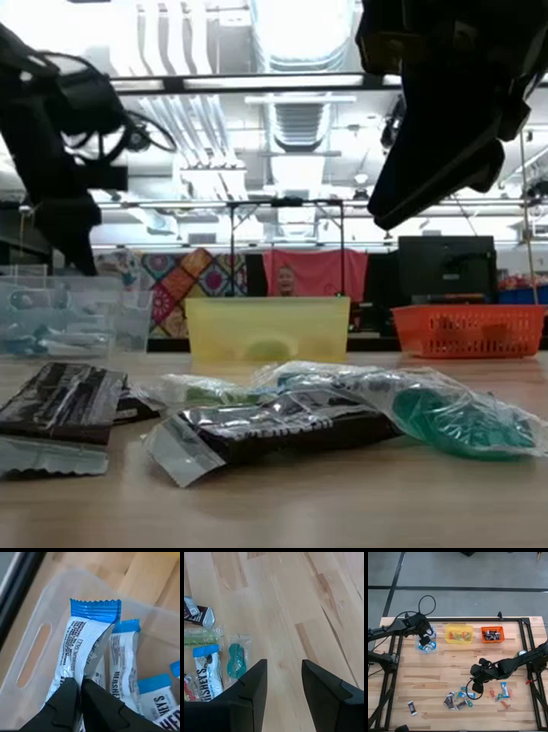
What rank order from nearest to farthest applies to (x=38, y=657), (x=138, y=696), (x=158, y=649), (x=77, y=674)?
(x=77, y=674) → (x=138, y=696) → (x=158, y=649) → (x=38, y=657)

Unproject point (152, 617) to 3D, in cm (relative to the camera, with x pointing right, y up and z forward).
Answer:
(5.7, 2.3, 20.2)

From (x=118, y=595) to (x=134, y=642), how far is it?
59 millimetres

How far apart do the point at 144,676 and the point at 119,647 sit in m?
0.042

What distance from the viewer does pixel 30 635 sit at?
226 mm

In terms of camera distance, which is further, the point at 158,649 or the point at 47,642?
the point at 47,642

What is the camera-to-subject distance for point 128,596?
21.0cm

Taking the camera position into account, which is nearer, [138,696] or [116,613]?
[116,613]

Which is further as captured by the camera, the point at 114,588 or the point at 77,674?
the point at 114,588

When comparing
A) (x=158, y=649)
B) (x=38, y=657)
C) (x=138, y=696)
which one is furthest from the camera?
(x=38, y=657)

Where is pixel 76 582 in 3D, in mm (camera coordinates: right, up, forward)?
(-15, 64, 224)

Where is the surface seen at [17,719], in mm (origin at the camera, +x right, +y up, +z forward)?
(-80, -85, 215)

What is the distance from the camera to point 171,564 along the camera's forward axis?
20.5cm

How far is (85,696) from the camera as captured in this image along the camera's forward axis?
0.283 ft

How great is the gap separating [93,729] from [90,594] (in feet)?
0.534

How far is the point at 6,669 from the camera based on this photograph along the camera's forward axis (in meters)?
0.227

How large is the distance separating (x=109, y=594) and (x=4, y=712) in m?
0.174

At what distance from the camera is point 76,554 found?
0.751ft

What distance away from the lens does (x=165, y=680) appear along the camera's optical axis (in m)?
0.180

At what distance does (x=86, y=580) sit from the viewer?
222mm

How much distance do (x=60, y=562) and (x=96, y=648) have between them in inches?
6.40

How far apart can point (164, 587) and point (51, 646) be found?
0.406 ft

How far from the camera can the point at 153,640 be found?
19.8 centimetres
